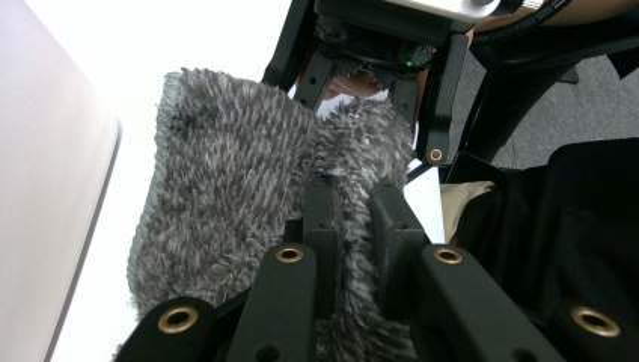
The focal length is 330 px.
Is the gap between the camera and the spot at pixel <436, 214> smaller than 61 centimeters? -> Yes
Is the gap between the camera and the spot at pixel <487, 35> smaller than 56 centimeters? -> Yes
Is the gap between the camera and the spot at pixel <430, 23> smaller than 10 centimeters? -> No
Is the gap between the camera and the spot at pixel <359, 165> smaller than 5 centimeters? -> No
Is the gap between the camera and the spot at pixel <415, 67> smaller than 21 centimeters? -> Yes
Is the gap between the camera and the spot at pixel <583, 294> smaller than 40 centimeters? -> Yes
